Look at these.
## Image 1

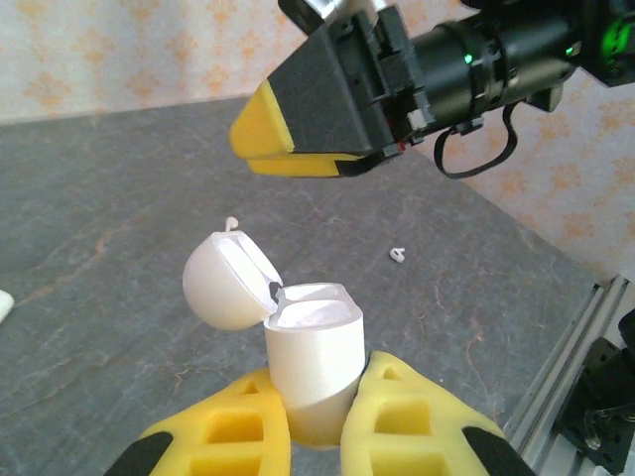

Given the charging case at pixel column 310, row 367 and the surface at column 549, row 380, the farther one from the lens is the surface at column 549, row 380.
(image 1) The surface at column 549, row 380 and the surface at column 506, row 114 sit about 14.9 inches from each other.
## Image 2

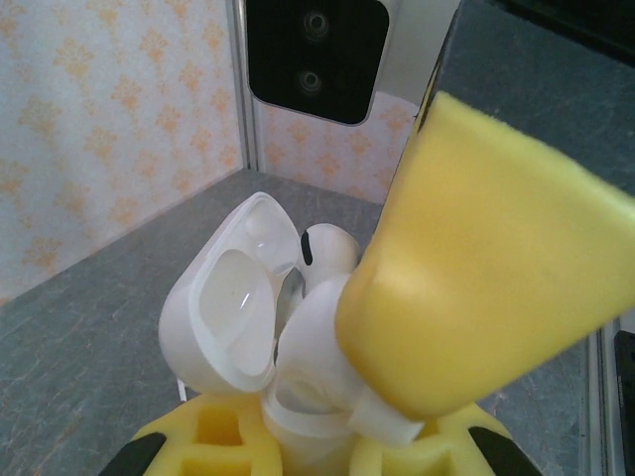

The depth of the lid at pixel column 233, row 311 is 2.6 inches.
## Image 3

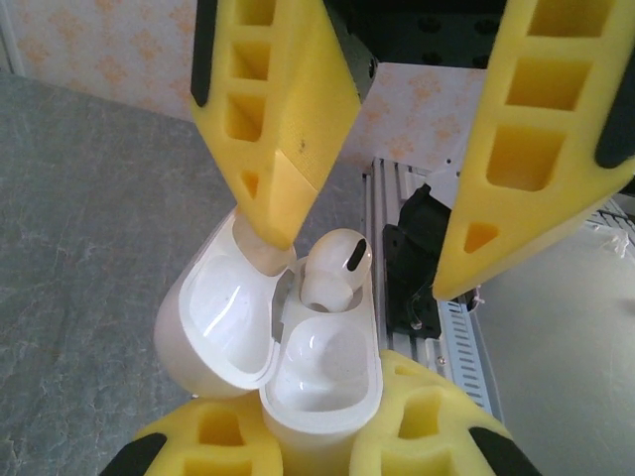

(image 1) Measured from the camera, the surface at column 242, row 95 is 31.7 inches away.
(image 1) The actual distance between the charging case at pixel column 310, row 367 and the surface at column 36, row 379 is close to 13.8 inches.
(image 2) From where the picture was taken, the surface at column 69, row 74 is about 21.7 inches away.
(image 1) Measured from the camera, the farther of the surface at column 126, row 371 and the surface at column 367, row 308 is the surface at column 367, row 308.
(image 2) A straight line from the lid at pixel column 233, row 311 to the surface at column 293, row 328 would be 0.5 inches long.
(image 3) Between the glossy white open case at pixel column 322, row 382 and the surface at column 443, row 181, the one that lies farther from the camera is the surface at column 443, row 181.
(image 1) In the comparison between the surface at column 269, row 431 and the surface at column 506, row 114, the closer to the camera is the surface at column 269, row 431.
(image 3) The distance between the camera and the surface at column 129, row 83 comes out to 29.1 inches.
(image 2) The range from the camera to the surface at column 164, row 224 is 28.2 inches.
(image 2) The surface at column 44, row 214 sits 22.6 inches from the camera.
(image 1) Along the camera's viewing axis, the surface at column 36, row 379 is 12.7 inches out.
